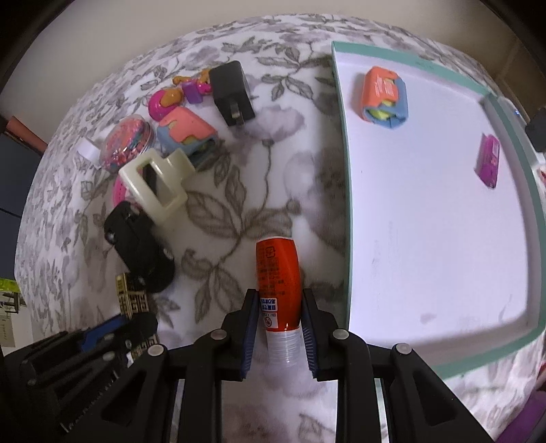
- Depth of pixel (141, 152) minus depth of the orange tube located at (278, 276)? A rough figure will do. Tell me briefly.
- 5 cm, approximately.
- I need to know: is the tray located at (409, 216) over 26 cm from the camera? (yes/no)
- no
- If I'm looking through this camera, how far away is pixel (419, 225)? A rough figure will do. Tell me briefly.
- Roughly 12 cm.
